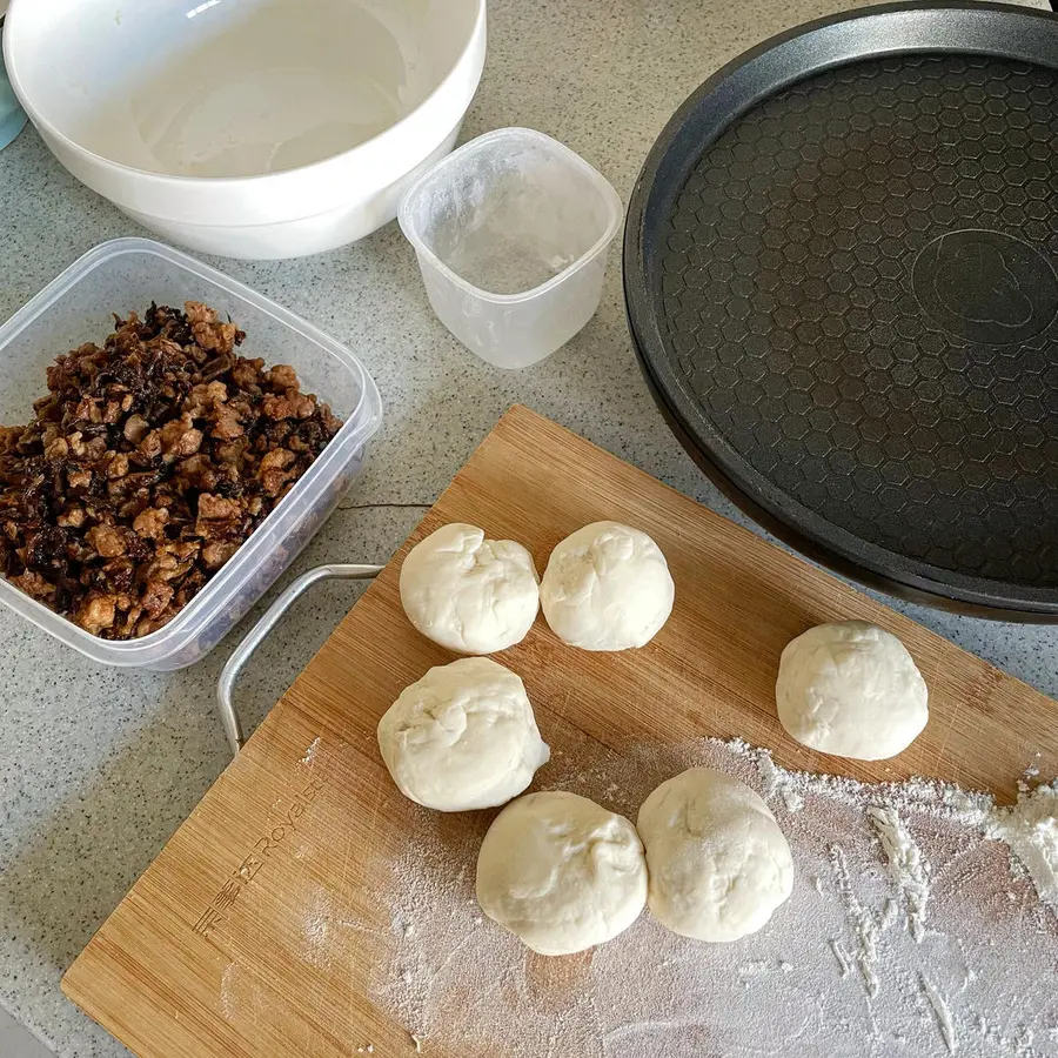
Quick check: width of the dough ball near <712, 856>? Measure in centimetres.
From the image, the width of the dough ball near <712, 856> is estimated at 6.4cm.

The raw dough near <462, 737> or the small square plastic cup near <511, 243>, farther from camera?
As for the raw dough near <462, 737> and the small square plastic cup near <511, 243>, the farther away is the small square plastic cup.

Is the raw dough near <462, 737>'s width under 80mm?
Yes

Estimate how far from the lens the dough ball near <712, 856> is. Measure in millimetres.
Measured from the camera, the dough ball near <712, 856> is 520mm away.

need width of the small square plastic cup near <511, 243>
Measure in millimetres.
The width of the small square plastic cup near <511, 243> is 89mm.

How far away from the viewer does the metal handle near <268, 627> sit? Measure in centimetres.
In camera coordinates, the metal handle near <268, 627> has a depth of 59.1cm.

